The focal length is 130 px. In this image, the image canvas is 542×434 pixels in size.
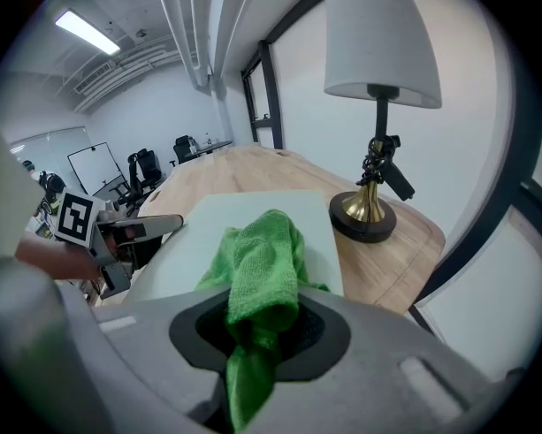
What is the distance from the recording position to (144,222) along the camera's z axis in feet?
0.468

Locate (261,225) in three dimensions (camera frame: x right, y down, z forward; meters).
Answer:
(-0.008, 0.007, 0.111)

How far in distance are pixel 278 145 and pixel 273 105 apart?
428 millimetres

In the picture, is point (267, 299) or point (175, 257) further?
point (175, 257)

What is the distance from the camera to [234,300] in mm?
71

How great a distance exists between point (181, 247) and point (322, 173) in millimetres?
429

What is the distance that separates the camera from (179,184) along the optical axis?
0.557 metres

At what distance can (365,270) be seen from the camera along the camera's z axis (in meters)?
0.160

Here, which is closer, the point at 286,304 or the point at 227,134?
the point at 286,304

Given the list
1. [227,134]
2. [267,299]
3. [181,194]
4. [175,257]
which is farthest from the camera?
[227,134]

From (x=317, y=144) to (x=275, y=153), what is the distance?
447 mm

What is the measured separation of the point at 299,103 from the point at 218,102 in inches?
78.55

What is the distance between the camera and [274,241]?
105 millimetres

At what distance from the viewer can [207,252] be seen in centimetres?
15.5

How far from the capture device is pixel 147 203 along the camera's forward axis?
1.510 feet

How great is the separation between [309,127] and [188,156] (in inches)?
64.62

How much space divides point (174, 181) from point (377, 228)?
84.4 centimetres

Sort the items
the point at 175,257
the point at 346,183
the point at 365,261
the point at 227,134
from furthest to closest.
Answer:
the point at 227,134 > the point at 346,183 > the point at 365,261 > the point at 175,257

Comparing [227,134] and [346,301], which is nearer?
[346,301]

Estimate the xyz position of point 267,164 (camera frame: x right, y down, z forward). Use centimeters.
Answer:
(-1.4, -22.2, 54.6)

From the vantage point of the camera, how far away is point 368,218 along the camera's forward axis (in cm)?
19.6

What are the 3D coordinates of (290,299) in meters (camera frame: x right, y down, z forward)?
(0.012, 0.048, 0.070)

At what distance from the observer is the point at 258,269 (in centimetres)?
8.5
